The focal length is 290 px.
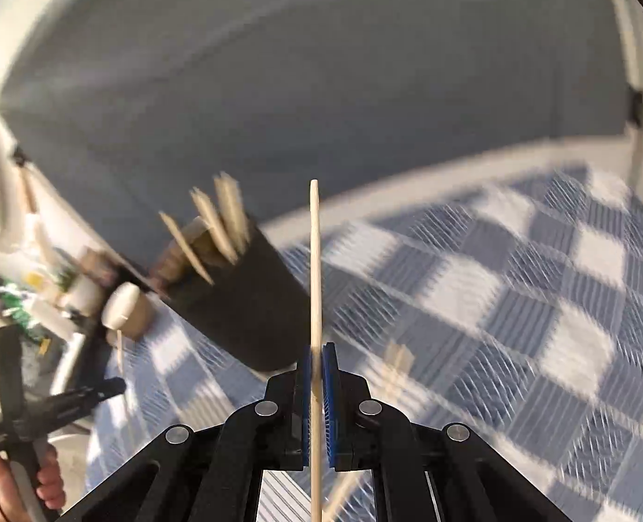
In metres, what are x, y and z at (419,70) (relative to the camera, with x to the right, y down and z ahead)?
(0.133, -0.258, 0.308)

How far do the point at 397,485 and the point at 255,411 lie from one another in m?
0.046

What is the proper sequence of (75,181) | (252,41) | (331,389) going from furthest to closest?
(75,181) > (252,41) > (331,389)

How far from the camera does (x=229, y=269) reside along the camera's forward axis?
0.199 m

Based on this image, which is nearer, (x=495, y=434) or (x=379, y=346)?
(x=495, y=434)

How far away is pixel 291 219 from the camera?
0.498m

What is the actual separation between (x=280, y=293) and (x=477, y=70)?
399 mm

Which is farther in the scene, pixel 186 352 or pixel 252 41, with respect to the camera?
pixel 186 352

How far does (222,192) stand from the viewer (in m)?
0.232

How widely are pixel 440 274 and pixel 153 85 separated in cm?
46.0

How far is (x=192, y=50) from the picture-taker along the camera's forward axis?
0.904 ft

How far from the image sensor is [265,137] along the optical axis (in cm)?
38.5

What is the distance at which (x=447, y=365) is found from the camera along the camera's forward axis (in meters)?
0.239

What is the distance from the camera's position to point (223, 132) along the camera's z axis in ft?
1.222

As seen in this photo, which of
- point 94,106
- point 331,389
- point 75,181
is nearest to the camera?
point 331,389

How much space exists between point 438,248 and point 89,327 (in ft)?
2.211

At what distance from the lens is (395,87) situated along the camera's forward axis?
0.330m

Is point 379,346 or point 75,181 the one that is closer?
point 379,346

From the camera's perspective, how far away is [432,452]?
6.0cm

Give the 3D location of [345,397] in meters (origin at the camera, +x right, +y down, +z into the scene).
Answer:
(0.008, 0.044, 0.086)

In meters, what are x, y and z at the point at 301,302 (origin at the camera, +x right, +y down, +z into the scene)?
(-0.019, 0.040, 0.277)

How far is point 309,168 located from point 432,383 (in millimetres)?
342

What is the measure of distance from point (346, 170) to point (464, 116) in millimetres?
207
